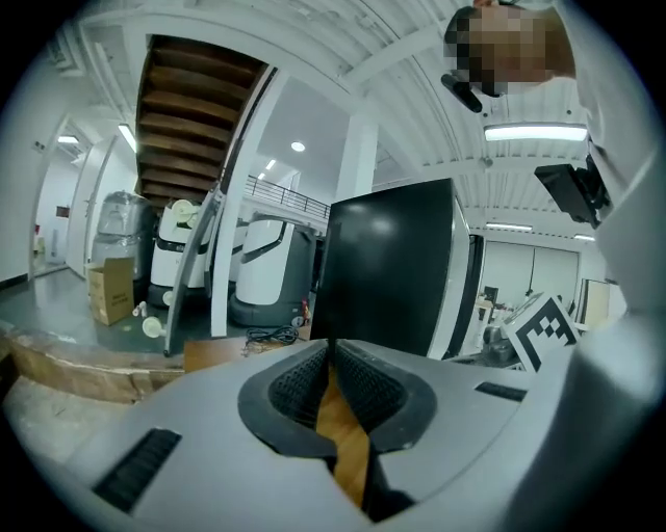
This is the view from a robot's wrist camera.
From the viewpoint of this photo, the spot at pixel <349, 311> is 42 centimeters away.
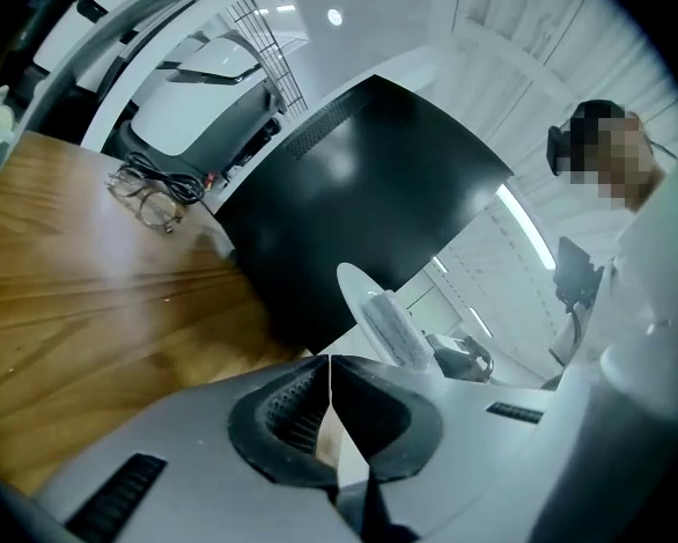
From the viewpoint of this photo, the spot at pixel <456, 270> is 451 centimeters away.
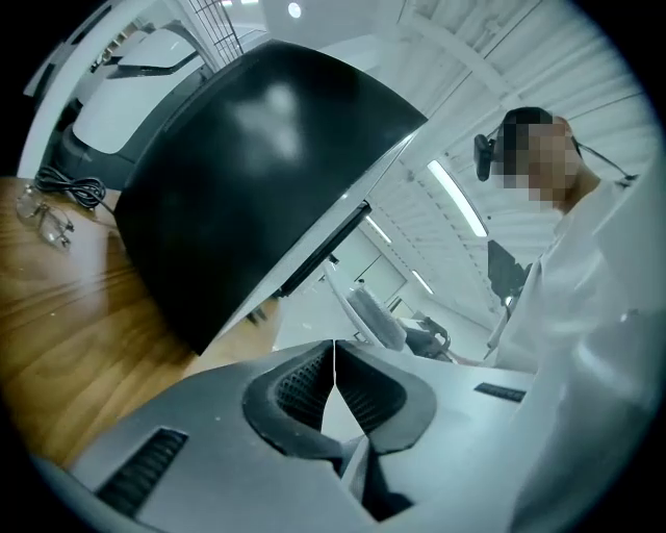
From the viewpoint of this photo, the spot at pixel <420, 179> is 254 centimeters away.
